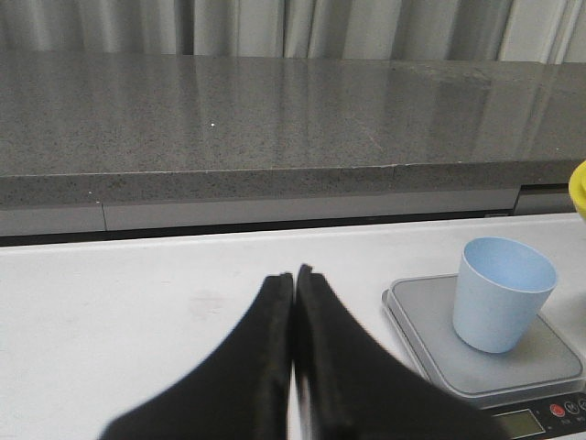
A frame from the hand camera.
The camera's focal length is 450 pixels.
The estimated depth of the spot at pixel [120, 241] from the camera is 571 millimetres.
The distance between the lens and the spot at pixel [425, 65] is 1137 millimetres.
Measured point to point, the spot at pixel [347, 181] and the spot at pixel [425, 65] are 680 millimetres apart.
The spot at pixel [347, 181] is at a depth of 592 millimetres.
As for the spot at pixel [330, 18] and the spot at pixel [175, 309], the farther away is the spot at pixel [330, 18].
